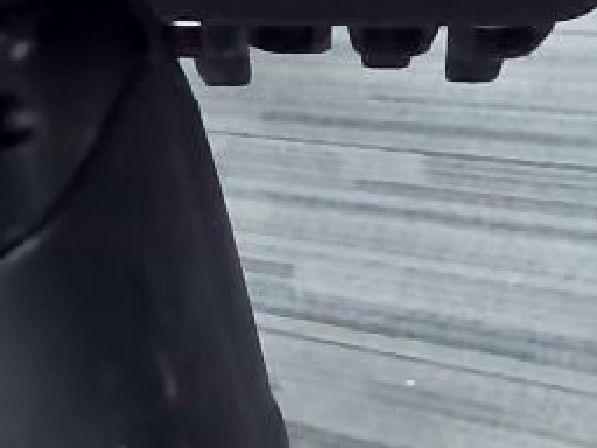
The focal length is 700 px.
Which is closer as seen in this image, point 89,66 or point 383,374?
point 89,66

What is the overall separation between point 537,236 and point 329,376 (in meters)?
0.213

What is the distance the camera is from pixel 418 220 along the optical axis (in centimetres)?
61.8

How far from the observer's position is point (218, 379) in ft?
0.239

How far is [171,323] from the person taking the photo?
66 mm

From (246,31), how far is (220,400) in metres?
0.054

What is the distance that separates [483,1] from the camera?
0.258 ft

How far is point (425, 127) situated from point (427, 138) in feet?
0.037

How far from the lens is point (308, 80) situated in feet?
2.210

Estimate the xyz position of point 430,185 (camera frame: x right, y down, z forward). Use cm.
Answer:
(11.6, -3.3, 61.9)

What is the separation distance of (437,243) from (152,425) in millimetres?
560

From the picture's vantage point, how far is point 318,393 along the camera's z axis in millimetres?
620

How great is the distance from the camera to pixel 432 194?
0.618 meters

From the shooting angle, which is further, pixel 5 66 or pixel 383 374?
pixel 383 374

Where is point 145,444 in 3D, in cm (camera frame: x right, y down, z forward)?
(-1.4, 2.0, 6.4)

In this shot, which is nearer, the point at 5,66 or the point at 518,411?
the point at 5,66

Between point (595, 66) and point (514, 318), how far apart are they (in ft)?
0.727

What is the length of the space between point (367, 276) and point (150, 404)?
56.5cm

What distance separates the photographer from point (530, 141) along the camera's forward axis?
0.597 metres

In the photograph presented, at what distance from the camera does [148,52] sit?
0.065m

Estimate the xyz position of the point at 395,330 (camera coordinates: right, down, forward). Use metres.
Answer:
(0.083, 0.092, 0.608)
